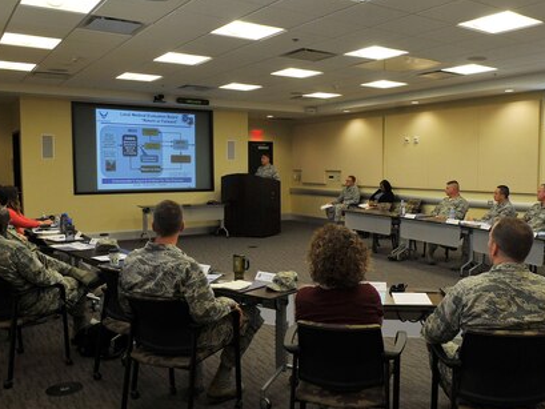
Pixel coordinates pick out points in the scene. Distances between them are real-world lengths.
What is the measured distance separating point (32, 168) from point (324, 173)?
6484mm

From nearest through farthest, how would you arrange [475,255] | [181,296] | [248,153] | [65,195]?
[181,296]
[475,255]
[65,195]
[248,153]

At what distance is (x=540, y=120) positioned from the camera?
26.0ft

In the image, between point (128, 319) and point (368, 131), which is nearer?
point (128, 319)

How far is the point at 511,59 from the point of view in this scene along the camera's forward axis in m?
6.41

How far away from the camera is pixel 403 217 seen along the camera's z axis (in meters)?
7.61

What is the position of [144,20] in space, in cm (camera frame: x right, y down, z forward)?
(-122, -177, 495)

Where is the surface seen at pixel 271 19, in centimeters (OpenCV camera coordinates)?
(-1, -177, 483)

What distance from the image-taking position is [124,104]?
1000cm

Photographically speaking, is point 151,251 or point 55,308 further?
point 55,308

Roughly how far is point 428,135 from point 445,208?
7.92ft

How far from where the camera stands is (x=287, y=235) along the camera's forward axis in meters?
10.8

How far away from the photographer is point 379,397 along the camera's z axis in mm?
2332

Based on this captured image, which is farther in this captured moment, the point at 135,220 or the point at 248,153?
the point at 248,153

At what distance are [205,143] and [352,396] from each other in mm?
9134

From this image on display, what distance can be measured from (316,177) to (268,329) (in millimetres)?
8672

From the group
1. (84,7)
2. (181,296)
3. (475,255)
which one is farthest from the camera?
(475,255)

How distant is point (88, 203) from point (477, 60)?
287 inches

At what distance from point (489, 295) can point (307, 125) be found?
1143cm

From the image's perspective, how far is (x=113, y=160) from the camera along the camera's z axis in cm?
1008

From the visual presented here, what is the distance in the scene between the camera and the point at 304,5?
4387 mm

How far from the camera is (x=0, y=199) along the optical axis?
17.8 feet

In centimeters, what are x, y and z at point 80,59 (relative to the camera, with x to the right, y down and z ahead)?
(-248, -189, 678)
